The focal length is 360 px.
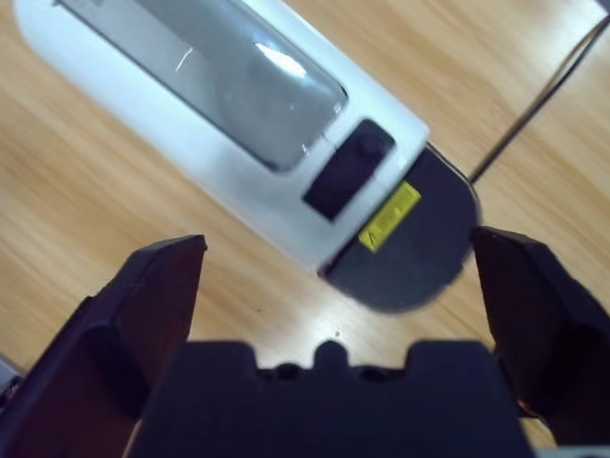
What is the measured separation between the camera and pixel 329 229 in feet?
0.56

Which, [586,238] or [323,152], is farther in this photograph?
[586,238]

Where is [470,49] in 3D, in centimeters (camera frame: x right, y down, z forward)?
(17.5, -18.9, 38.7)

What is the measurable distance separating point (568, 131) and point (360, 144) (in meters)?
0.35

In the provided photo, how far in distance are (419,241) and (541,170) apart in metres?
0.26

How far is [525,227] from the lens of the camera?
0.39m

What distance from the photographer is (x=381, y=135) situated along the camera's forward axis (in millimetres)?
166

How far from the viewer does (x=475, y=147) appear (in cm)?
38.6

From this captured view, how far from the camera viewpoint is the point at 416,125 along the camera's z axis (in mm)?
179

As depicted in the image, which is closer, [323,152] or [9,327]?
[323,152]

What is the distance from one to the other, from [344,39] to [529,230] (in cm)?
28.3

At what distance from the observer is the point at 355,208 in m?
0.17

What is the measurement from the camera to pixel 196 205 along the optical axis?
0.38 m

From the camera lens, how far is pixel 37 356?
378mm

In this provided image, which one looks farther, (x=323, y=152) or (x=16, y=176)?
(x=16, y=176)

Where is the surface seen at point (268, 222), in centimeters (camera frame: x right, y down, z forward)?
(-1.8, -0.3, 18.6)

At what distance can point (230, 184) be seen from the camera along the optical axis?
0.599ft

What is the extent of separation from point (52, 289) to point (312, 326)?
0.872 ft

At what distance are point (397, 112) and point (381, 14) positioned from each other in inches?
10.62

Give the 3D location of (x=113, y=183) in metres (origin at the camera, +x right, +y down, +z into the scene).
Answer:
(-0.191, -0.045, 0.382)

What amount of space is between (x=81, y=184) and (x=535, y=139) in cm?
47.5
